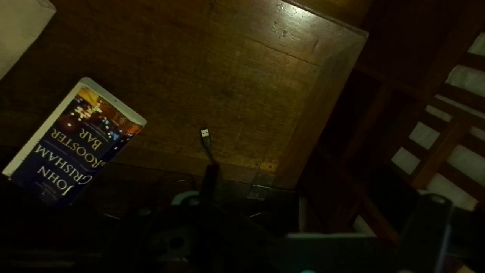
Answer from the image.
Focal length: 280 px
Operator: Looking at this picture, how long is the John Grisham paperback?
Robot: 19.8 cm.
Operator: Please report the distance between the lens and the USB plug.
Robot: 48.8 cm.
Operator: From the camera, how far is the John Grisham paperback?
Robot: 41.2 cm.
